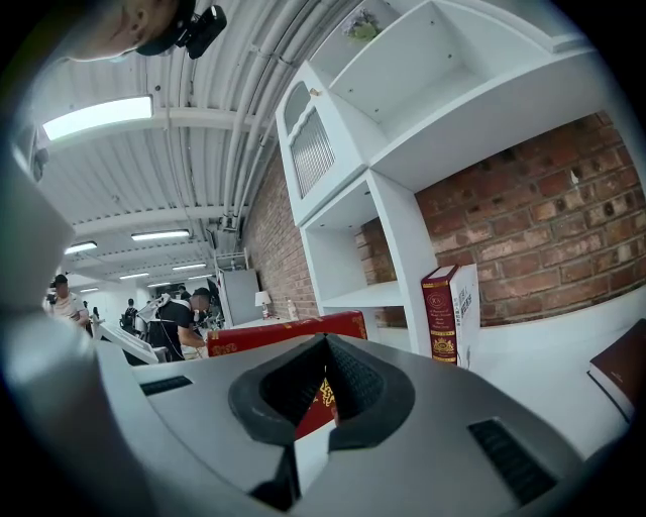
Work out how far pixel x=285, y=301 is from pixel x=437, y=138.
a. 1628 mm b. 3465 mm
a.
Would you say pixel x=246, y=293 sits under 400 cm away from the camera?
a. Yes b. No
a.
